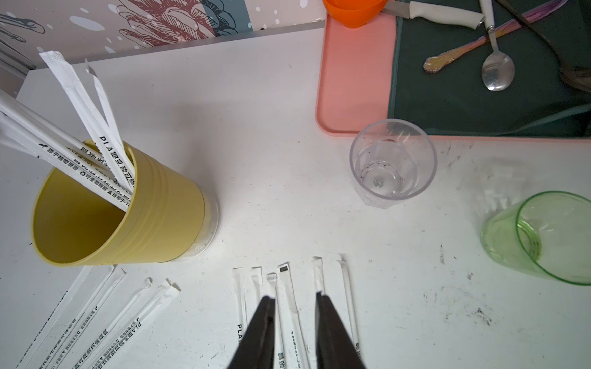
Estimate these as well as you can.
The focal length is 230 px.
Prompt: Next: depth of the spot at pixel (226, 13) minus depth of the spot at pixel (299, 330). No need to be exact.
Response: 7 inches

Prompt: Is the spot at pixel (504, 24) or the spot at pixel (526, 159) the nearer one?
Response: the spot at pixel (526, 159)

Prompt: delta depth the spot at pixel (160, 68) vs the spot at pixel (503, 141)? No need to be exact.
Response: 6 inches

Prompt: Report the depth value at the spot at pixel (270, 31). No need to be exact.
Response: 18 inches

